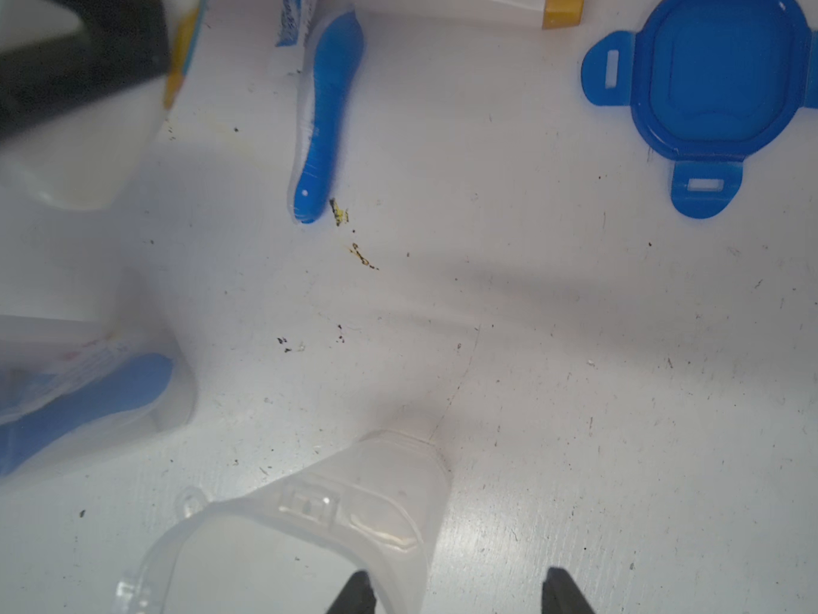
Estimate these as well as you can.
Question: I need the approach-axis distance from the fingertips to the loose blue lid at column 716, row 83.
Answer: The approach depth from the fingertips to the loose blue lid at column 716, row 83 is about 171 mm.

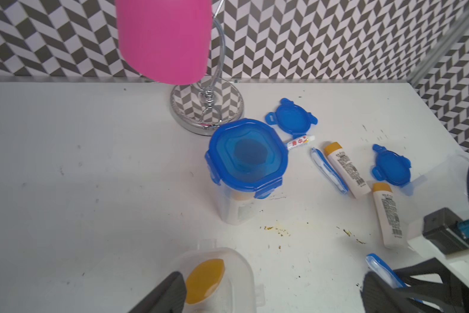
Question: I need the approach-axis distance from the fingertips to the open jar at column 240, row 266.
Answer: The approach depth from the fingertips to the open jar at column 240, row 266 is about 136 mm.

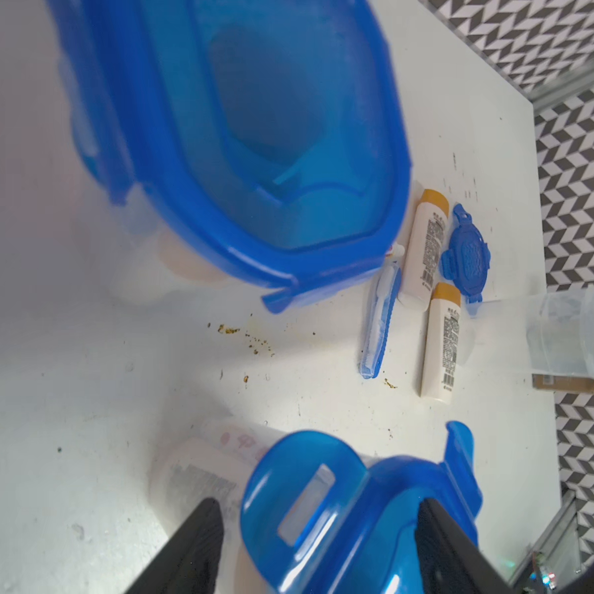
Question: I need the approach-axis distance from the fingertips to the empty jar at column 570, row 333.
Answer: The approach depth from the fingertips to the empty jar at column 570, row 333 is about 201 mm.

